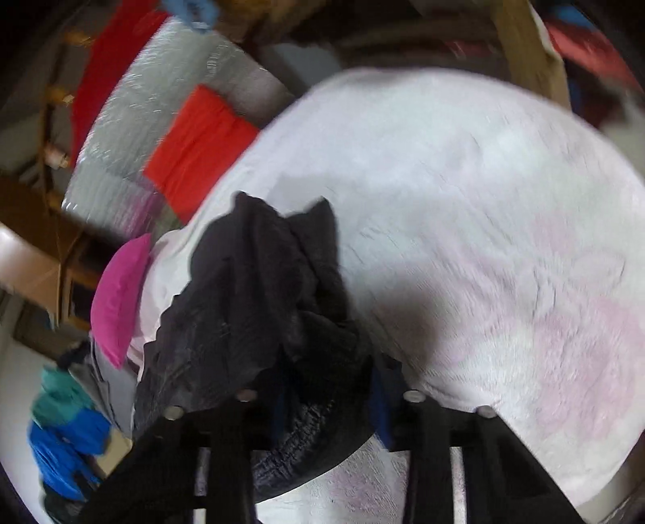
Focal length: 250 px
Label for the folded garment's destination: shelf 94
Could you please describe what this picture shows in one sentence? A black two-fingered gripper holds a dark piece of fabric over a bed with a fluffy white and pale pink cover, with colourful pillows and other household items around it.
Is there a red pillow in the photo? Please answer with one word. Yes
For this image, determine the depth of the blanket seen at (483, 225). I'd estimate 13.3 cm.
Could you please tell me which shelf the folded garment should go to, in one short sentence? The folded garment should go to shelf 94.
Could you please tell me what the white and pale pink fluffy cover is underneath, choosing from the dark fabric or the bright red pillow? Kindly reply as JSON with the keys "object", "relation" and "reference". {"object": "white and pale pink fluffy cover", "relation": "under", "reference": "dark fabric"}
